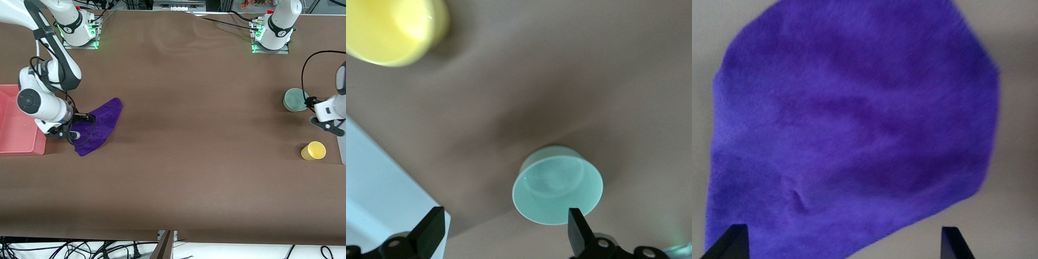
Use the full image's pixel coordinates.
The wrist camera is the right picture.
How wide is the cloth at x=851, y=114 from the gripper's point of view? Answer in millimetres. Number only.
217

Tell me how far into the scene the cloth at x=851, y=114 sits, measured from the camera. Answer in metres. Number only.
0.218

